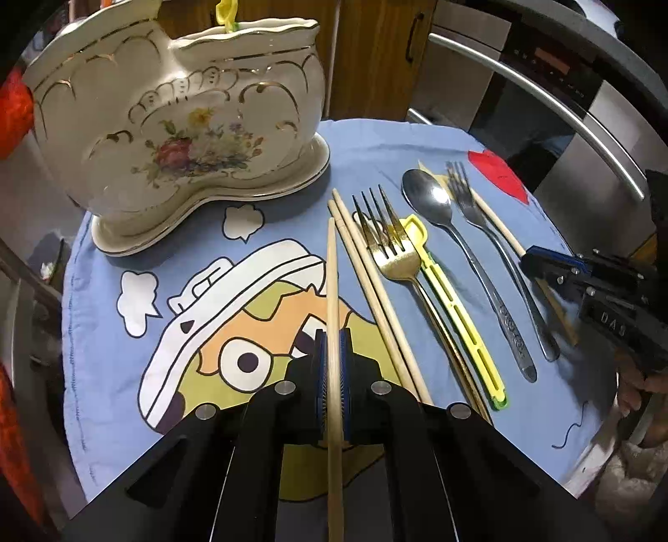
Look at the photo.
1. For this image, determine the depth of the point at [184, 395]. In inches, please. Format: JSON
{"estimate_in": 4.1}
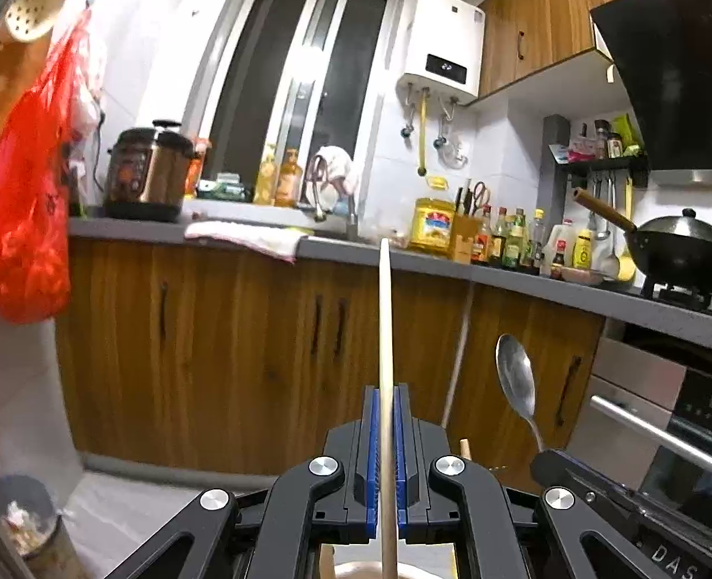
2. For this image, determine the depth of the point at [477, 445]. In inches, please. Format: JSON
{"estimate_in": 34.2}
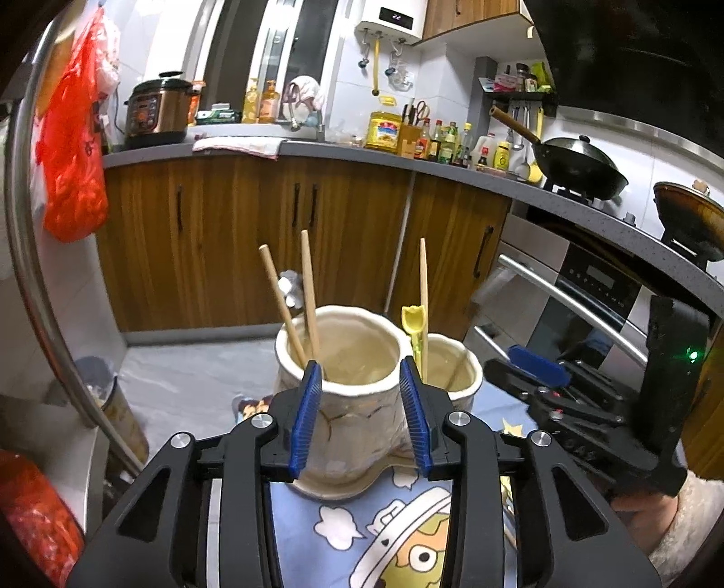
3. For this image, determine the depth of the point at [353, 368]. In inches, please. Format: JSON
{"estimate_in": 8.4}
